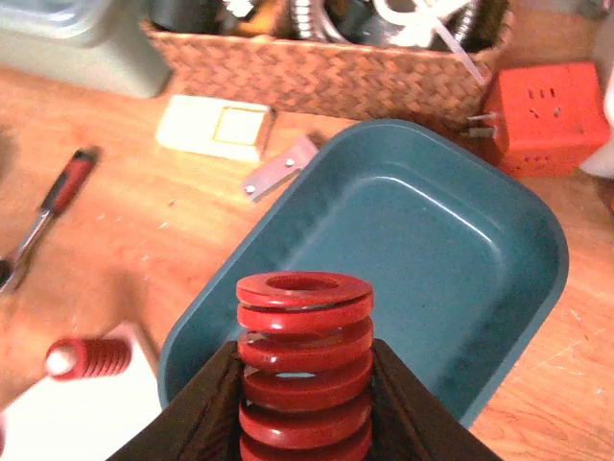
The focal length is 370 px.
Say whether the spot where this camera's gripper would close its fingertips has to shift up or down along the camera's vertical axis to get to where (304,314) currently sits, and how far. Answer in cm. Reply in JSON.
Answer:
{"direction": "up", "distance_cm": 1.7}

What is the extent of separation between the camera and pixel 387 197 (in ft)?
0.969

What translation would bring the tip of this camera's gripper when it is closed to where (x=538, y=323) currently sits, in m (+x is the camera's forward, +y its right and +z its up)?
(0.104, 0.126, -0.018)

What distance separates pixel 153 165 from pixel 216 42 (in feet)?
0.445

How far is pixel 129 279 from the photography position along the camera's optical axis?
32.1 cm

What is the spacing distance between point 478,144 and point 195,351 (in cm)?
26.4

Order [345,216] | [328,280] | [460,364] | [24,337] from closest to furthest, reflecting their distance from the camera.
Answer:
[328,280]
[460,364]
[345,216]
[24,337]

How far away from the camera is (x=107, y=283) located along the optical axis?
12.73 inches

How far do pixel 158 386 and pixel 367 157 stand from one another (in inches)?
8.24

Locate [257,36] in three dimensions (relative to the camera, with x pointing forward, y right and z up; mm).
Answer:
(254, -32, 132)

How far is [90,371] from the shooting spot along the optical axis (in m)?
0.244

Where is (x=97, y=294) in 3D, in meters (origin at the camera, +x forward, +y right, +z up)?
(0.322, -0.180, -0.057)

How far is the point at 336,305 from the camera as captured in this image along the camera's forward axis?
7.5cm

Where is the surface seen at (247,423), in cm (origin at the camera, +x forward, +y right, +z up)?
(7.4, -1.1, -3.9)

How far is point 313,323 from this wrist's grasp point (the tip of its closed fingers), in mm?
28

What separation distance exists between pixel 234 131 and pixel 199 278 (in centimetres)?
12.9

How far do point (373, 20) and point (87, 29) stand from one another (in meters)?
0.205

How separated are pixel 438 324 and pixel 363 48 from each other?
19.4 centimetres

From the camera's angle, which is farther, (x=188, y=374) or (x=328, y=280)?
(x=188, y=374)

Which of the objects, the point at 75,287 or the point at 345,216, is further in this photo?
the point at 75,287

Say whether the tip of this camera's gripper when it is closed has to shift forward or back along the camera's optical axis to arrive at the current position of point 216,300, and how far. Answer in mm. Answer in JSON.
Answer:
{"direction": "forward", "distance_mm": 149}

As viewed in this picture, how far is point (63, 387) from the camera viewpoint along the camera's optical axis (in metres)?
0.289

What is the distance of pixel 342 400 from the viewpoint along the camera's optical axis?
2.87 inches

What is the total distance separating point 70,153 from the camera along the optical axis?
369 millimetres

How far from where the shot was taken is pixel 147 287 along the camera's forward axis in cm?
31.6

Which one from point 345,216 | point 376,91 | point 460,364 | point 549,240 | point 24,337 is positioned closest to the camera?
point 549,240

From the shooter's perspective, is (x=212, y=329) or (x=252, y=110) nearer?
(x=212, y=329)
